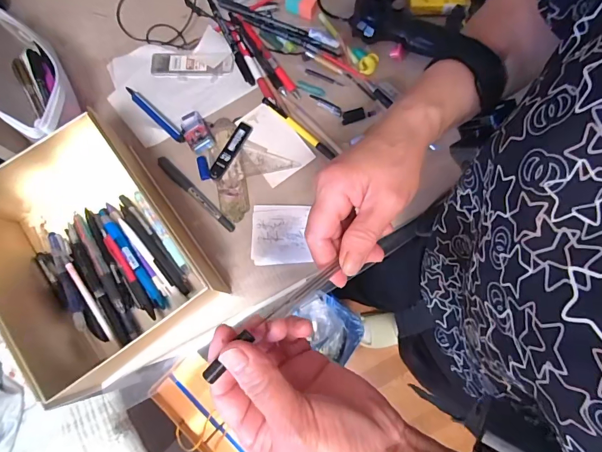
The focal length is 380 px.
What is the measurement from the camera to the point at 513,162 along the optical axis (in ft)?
0.66

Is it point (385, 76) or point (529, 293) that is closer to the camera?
point (529, 293)

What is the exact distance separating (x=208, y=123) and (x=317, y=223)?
322mm

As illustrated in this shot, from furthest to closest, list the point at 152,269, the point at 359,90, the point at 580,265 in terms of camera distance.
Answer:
the point at 359,90
the point at 152,269
the point at 580,265

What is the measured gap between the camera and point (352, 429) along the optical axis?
204 mm

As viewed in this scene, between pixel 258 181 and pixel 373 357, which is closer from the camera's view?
pixel 258 181

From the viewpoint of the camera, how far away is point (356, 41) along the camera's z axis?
534mm

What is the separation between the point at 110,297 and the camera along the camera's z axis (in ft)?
1.44

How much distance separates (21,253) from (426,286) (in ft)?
1.52

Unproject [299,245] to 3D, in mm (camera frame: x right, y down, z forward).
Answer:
(-2, 24, 467)

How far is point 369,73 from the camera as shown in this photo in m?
0.52

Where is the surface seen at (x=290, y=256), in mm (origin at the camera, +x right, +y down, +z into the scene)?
(-13, 38, 461)

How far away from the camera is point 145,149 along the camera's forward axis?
1.636 ft

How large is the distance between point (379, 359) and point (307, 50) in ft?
3.01

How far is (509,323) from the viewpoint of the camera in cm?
20.4

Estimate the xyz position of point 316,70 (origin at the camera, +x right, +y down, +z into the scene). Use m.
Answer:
(0.021, -0.219, 0.531)

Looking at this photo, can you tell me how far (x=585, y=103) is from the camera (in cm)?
16.8

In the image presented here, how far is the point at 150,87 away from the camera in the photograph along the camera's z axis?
51.9cm

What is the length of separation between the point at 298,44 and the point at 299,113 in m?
0.10

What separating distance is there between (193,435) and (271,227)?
0.57 metres

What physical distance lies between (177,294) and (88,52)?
375 mm

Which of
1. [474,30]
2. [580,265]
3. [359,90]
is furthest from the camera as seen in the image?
[359,90]

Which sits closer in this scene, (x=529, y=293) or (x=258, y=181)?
(x=529, y=293)
